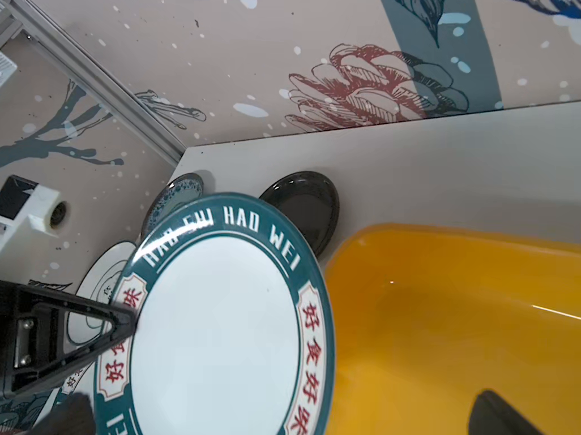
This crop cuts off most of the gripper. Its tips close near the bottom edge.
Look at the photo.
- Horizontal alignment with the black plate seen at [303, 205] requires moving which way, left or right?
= right
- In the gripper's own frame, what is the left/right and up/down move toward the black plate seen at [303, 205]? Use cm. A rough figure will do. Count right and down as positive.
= 3, 15
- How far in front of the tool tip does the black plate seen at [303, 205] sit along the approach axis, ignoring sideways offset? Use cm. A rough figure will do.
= 38
